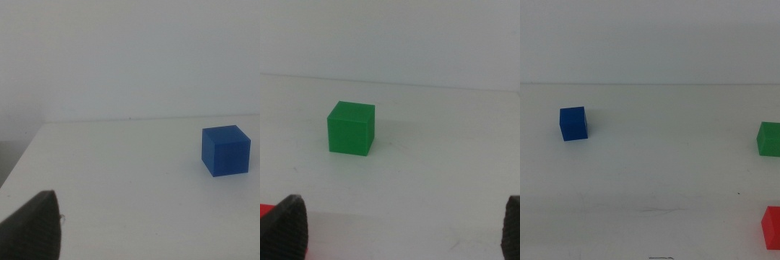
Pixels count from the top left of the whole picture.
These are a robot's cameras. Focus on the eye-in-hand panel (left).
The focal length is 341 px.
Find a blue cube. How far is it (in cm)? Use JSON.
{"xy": [226, 150], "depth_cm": 44.9}
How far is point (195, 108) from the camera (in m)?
0.645
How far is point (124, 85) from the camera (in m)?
0.622
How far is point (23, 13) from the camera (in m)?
0.566
